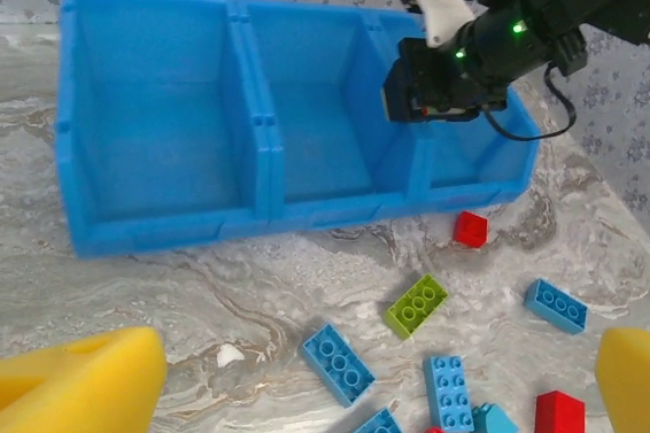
- If the robot exchanged the positions of the light blue brick at [327, 354] and the red block at [559, 412], would the light blue brick at [327, 354] appear on the right or left of the red block at [559, 412]?
- Right
- Suppose the image is rotated 180 degrees. Which of the red block at [559, 412] or the lime green brick at [422, 300] would end up nearer the top edge?
- The red block
- Which is safer from a crop that removes the top part of the photo, the lime green brick at [422, 300] or the red block at [559, 412]?
- The red block
- If the red block at [559, 412] were turned to face away from the lime green brick at [422, 300], which way would it face in the image, left or right?
- Right
- If the right side of the image is trimmed away right up to the gripper, is the lime green brick at [422, 300] removed?
- Yes
